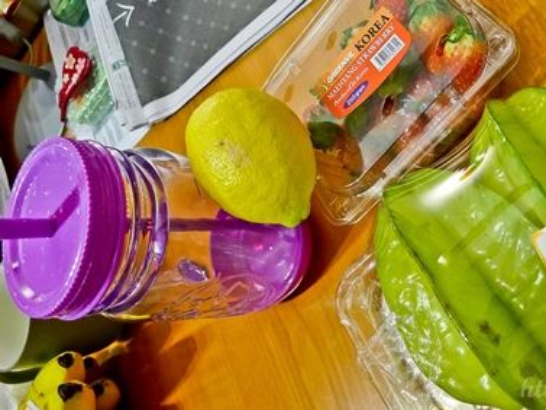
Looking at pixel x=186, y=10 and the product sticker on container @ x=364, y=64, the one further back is pixel x=186, y=10.
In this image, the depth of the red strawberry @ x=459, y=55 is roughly 60.7 cm.
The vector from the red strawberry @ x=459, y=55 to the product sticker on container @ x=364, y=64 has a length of 5.8 cm.
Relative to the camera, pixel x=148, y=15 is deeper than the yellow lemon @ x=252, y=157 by 21.5 cm.
